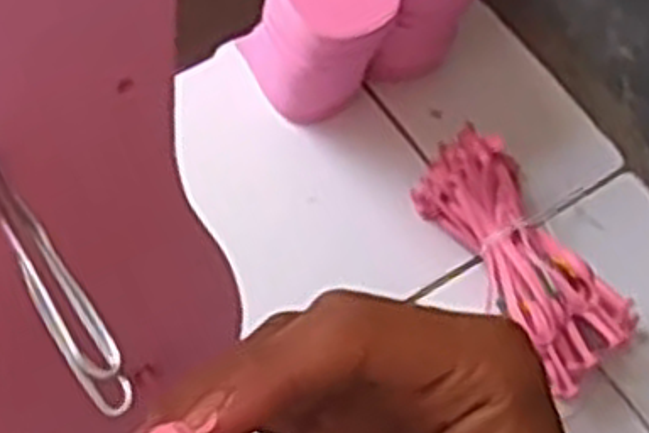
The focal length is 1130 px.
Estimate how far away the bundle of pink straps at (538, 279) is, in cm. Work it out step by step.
Endpoints: (439, 148), (602, 361)
Actual size ≈ 20.4 cm
Size in pixels = √((602 - 439)² + (361 - 148)²) = 268 px
Distance from the camera = focal length · actual size / size in pixels = 1130 · 20.4 / 268 = 86.0 cm
